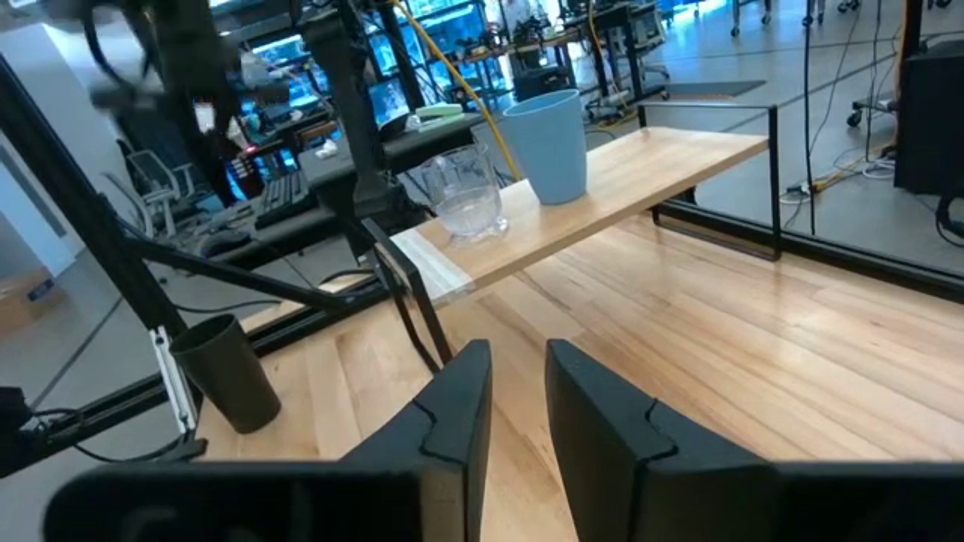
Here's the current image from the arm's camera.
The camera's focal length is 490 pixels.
**If the robot pushed the blue cup @ (539,128) sideways toward the larger black cylindrical cup @ (213,353), would it push to the left or right, as seen by the camera?**
left

**Would the blue cup @ (539,128) have to move leftward in the image to sit directly above or below the larger black cylindrical cup @ (213,353)?**
yes

